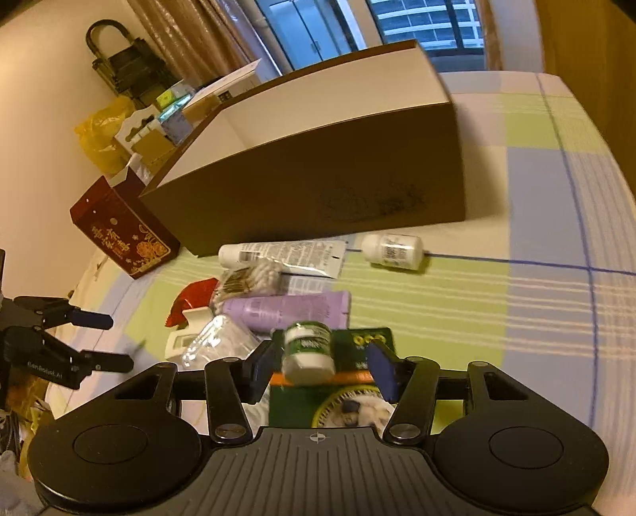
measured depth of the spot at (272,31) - 52.5 inches
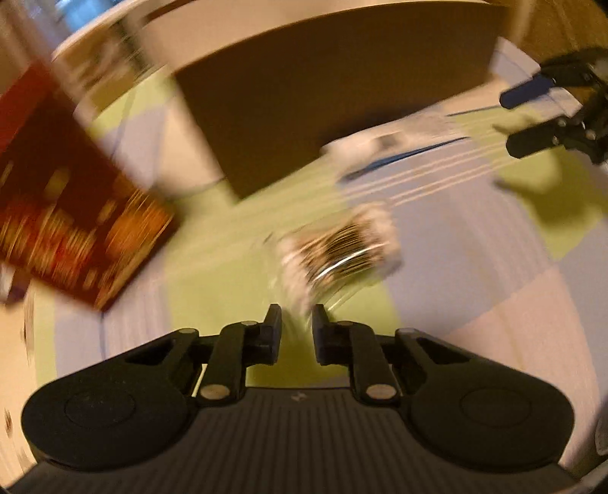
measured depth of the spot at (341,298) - 7.1 inches
